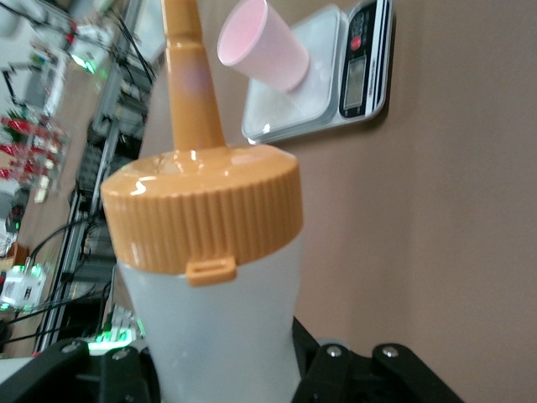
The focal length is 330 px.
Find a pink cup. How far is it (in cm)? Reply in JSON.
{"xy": [258, 45], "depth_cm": 32.2}
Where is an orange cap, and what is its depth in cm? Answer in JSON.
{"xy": [202, 209], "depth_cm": 7.4}
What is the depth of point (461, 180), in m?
0.268
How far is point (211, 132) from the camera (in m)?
0.087
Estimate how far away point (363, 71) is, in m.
0.342
